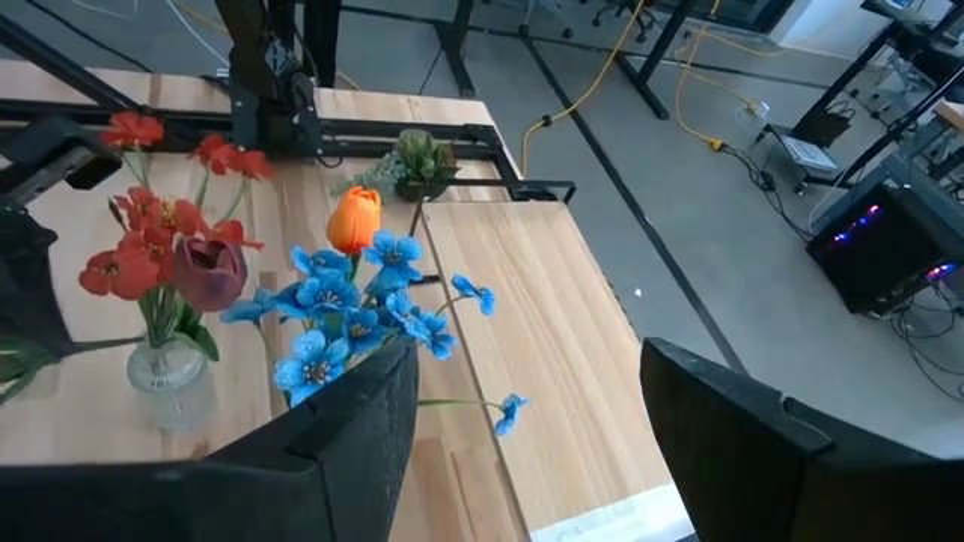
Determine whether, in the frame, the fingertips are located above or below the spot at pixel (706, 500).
Above.
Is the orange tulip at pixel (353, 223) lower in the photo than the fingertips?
No.
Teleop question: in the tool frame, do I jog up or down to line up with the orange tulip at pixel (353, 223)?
Down.
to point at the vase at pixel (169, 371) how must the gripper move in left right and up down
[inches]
Left: 11.1 inches, then down: 6.5 inches.
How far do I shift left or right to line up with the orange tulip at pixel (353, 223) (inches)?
Left: 3.9 inches.
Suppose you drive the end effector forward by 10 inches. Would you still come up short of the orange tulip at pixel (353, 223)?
No.
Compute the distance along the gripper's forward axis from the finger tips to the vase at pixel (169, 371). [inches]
10.0 inches.
